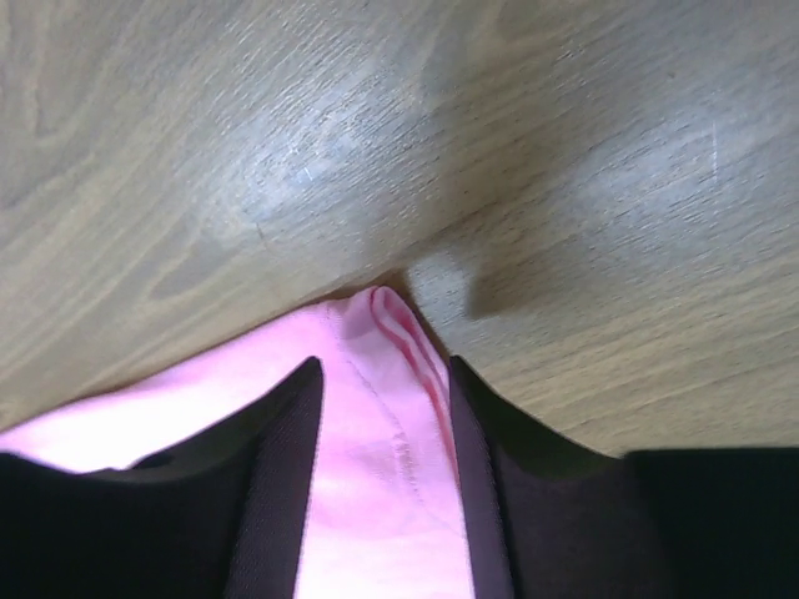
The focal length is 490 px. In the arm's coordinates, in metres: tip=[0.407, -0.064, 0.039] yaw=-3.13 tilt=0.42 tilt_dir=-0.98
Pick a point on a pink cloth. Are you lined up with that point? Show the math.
Pink cloth: at (383, 537)
Spot straight below the gripper: (395, 338)
Error right in the image ≈ -0.008 m
Error up in the image ≈ -0.116 m
Image right, in the arm's axes = (cos(yaw), sin(yaw)) = (cos(-3.13), sin(-3.13)) = (-1.000, -0.012)
Image up, in the arm's axes = (-sin(yaw), cos(yaw)) = (0.012, -1.000)
Move = error right × image right + error up × image up = -0.008 × (-1.000, -0.012) + (-0.116) × (0.012, -1.000) = (0.007, 0.116) m
New position = tip + move = (0.407, -0.064) + (0.007, 0.116) = (0.414, 0.052) m
Distance to move = √(0.007² + 0.116²) = 0.116 m
Lined up (within 0.02 m)? 0.116 ≥ 0.02, so no
